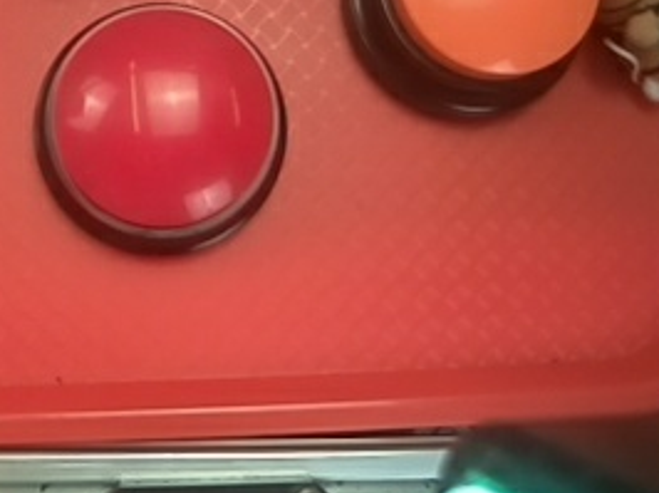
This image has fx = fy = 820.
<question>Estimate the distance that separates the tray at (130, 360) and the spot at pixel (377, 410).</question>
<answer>~3 in.</answer>
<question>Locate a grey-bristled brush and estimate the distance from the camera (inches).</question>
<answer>I don't see any grey-bristled brush in this image.</answer>
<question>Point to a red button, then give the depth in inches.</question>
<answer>(162, 117), 10 in</answer>
